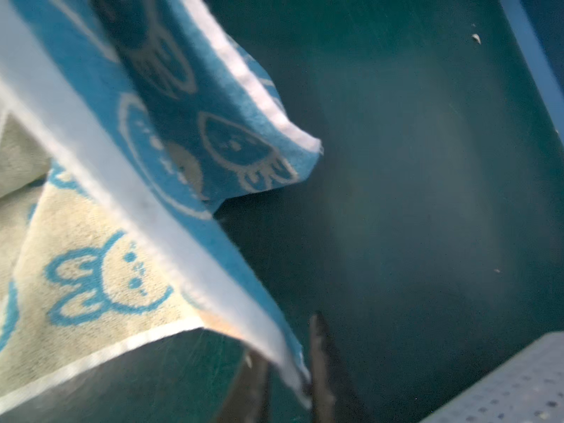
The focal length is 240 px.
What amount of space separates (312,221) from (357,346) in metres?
0.091

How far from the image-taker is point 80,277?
0.439 ft

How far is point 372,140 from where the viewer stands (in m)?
0.214

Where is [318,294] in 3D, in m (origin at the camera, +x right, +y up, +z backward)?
(0.027, -0.057, -0.180)

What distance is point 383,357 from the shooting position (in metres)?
0.182

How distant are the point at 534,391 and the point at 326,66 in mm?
275

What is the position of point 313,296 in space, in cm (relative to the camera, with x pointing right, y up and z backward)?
(2.4, -5.8, -18.0)

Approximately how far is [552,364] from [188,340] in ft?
0.846

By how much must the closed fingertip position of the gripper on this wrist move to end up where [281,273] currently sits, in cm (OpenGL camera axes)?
(0.1, 0.2, -8.0)

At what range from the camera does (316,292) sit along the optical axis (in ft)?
0.592

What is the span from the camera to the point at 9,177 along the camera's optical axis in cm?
11.9

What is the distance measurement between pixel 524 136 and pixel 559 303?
0.159 meters

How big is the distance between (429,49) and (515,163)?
0.145 m

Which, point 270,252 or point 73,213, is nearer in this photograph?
point 73,213

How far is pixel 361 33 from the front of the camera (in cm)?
23.6

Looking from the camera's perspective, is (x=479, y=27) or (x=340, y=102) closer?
(x=340, y=102)

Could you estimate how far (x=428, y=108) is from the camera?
236mm

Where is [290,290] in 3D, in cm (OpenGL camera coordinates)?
(0.6, -5.3, -17.7)

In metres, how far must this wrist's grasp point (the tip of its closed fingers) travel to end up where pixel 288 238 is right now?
0.089

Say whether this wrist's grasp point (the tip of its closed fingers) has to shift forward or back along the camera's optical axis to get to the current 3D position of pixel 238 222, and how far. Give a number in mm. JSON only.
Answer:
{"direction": "forward", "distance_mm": 80}

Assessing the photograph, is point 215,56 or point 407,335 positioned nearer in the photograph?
point 215,56

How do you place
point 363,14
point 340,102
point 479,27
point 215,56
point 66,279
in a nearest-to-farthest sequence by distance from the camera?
point 215,56 → point 66,279 → point 340,102 → point 363,14 → point 479,27

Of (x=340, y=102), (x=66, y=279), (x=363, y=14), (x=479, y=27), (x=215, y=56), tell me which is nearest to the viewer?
(x=215, y=56)

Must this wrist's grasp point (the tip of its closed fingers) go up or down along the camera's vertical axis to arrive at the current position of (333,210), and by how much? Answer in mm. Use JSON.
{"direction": "up", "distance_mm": 46}

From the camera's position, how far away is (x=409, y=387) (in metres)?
0.183

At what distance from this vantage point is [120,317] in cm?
13.9

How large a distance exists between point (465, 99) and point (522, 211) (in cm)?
12.0
